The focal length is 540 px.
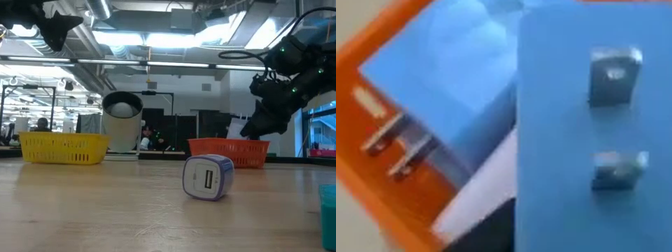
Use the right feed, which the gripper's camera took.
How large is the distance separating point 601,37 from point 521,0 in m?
0.072

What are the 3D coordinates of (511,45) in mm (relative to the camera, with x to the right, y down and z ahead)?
(2, -22, 144)

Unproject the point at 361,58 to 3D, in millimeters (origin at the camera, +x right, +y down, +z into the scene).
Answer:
(-41, -20, 162)

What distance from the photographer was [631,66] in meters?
0.072

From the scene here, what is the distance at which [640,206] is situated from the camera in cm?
7.5

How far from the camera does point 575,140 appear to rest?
0.079m

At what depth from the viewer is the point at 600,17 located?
8.4 centimetres

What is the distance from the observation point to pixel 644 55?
8.2 cm

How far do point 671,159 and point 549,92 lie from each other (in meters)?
0.021

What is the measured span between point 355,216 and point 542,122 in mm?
140

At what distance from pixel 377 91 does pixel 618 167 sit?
10.2cm

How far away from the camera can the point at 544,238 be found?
76 mm

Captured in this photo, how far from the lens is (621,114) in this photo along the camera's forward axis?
0.079 meters

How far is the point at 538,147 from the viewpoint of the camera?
79 mm

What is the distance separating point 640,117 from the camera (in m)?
0.079

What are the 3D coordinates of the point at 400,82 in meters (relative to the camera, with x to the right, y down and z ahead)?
(-0.028, -0.012, 0.150)
